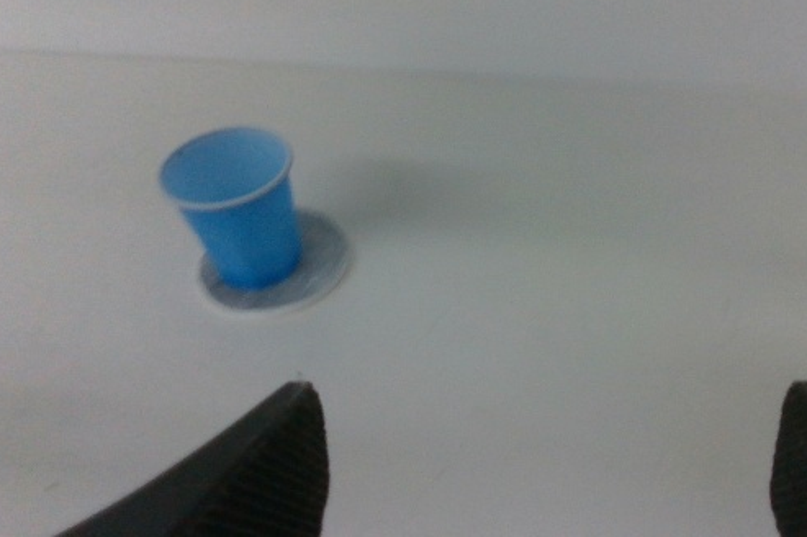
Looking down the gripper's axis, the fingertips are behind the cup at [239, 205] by 265 millimetres.
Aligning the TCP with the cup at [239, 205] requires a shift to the left.
